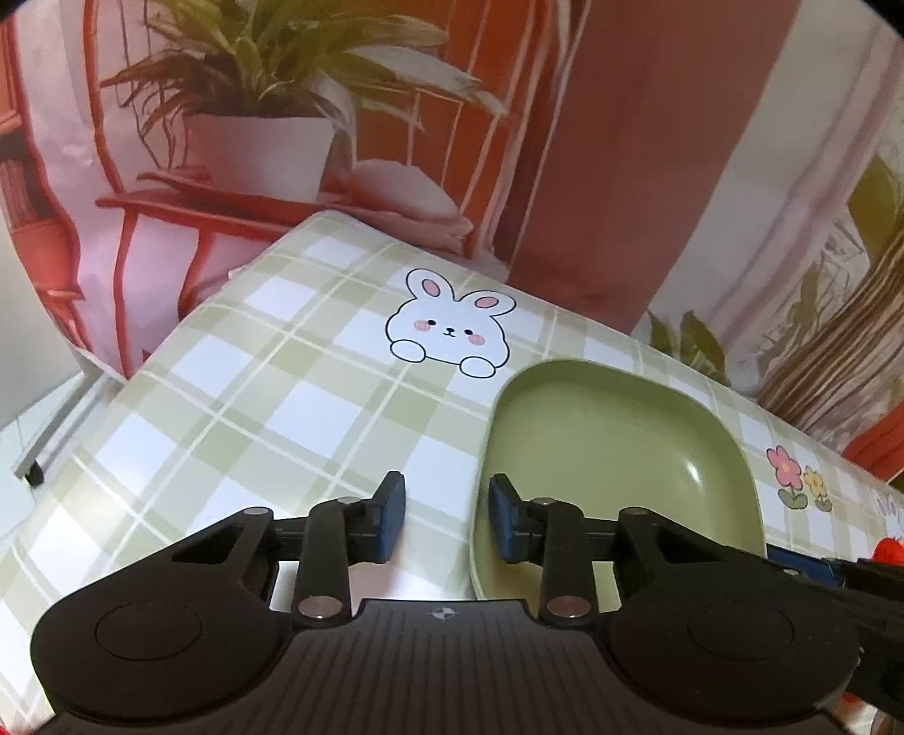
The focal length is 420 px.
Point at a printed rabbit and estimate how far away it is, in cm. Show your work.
Pixel: (448, 328)
Endpoints: (396, 309), (510, 346)
Span in pixels = √((510 - 396)² + (346 - 309)²) = 120 px
Real span ≈ 6.9 cm
Depth = focal length · real span / span in pixels = 420 · 6.9 / 120 = 24.1 cm
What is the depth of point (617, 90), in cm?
18.3
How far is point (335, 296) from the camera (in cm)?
24.4
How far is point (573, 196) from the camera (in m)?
0.253
